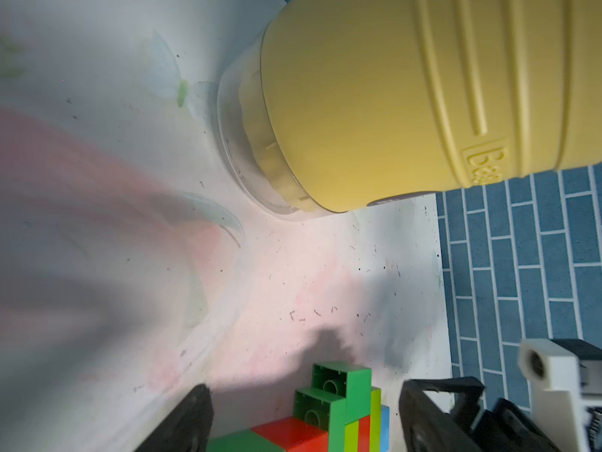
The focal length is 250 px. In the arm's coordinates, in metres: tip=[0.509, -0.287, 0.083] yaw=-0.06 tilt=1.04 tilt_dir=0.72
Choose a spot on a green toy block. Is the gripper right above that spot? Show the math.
Green toy block: at (336, 411)
Where the gripper would land: (209, 357)
Error right in the picture ≈ 0.077 m
Error up in the picture ≈ -0.040 m
Picture right, in the arm's axes = (cos(yaw), sin(yaw)) = (cos(-0.06), sin(-0.06)) = (0.998, -0.060)
Picture up, in the arm's axes = (-sin(yaw), cos(yaw)) = (0.060, 0.998)
Move = error right · picture right + error up · picture up = 0.077 · (0.998, -0.060) + (-0.040) · (0.060, 0.998) = (0.074, -0.045) m
Target = tip + move = (0.509, -0.287) + (0.074, -0.045) = (0.583, -0.332) m
Distance to move = √(0.074² + (-0.045)²) = 0.087 m
Lined up (within 0.02 m)? 0.087 ≥ 0.02, so no
